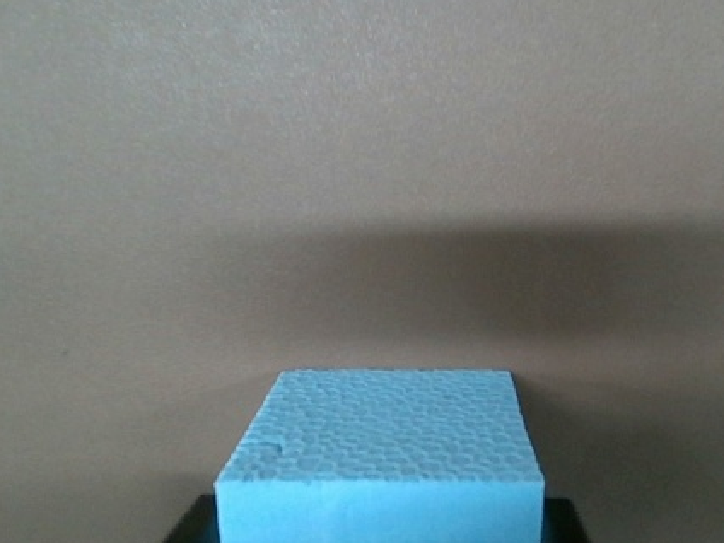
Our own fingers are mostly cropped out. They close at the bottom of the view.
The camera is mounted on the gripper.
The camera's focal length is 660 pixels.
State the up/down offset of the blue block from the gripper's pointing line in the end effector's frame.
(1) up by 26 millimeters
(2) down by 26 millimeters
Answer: (1)
